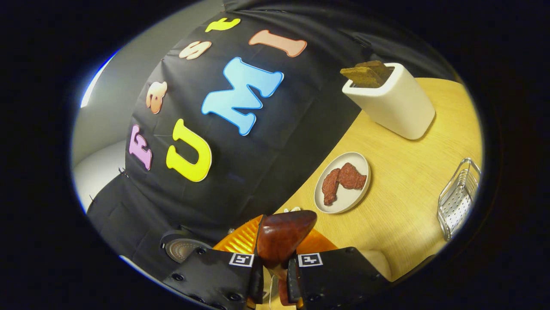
Depth estimate for the spoon located at (x=283, y=239), please. [cm] Tell me briefly.
About 6.4 cm from the camera.
Tell me the depth offset from the surface at (x=379, y=81) to the surface at (x=263, y=152). [cm] Tell me briefly.
It's 46.0 cm farther away.
depth of the surface at (x=280, y=257)
[cm] Tell me briefly.
Maybe 6.4 cm.
Does the surface at (x=181, y=92) lie beyond 30 cm of the camera? Return a boolean.
true
Compute the depth of the surface at (x=225, y=166) in camera coordinates. [cm] Tell me briefly.
I'd say 64.4 cm.
